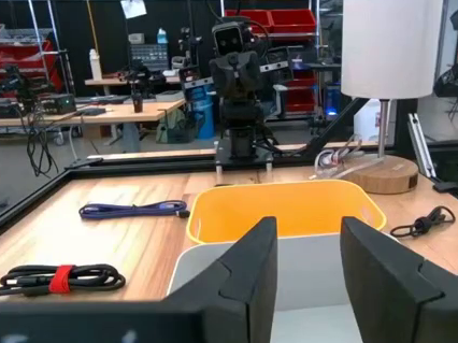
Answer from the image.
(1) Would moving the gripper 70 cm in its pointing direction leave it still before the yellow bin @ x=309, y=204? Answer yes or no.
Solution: No.
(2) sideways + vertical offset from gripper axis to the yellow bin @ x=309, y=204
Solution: Right 2.8 cm, down 14.2 cm.
